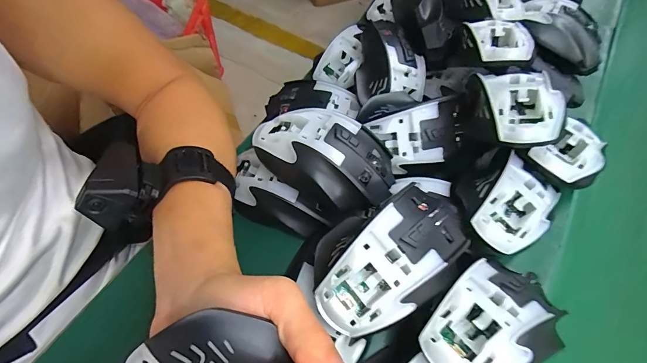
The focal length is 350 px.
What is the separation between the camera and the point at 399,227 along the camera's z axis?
22.5 centimetres

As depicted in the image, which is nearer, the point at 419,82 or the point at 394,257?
the point at 394,257

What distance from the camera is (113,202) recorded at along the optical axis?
0.226 m

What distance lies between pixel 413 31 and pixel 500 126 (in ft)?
0.479

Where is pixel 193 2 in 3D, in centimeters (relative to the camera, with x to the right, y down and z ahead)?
(-46.0, -63.2, 123.4)

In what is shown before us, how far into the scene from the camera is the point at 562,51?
1.237ft

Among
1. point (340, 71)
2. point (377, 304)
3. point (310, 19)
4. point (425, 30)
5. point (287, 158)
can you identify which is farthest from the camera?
point (310, 19)

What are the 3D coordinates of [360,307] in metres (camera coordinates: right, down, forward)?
(0.024, 0.082, 0.229)

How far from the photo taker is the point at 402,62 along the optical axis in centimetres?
33.4

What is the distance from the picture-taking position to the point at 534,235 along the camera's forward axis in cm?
26.4

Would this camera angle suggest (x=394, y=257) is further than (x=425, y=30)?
No

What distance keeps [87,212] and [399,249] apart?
0.654ft

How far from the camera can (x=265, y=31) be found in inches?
71.53

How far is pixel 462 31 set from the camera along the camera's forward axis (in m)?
0.330

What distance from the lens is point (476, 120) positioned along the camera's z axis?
0.913 ft

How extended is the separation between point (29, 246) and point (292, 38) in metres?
1.660

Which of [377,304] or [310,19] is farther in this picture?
[310,19]

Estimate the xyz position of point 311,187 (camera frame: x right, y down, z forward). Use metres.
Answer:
(-0.009, 0.004, 0.266)

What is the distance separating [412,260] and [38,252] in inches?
11.57

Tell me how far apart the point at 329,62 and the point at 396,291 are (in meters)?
0.270

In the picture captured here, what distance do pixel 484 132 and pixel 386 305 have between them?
15.7 cm

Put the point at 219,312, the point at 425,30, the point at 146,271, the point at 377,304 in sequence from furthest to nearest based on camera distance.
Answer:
the point at 425,30, the point at 146,271, the point at 377,304, the point at 219,312

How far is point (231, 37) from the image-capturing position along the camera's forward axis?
1649 millimetres
